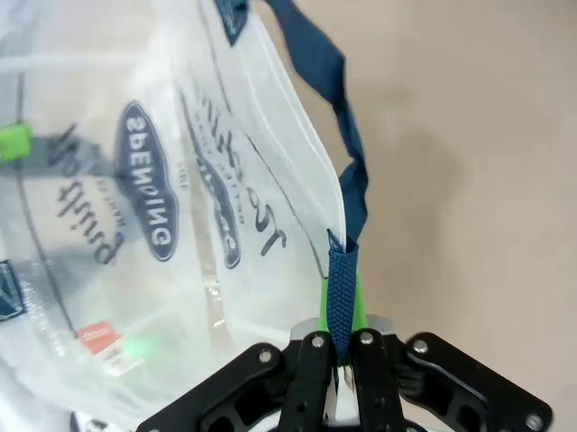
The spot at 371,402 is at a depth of 7.1 centimetres.
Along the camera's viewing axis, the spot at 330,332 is 10.9 centimetres out.
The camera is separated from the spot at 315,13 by 30.6 centimetres.
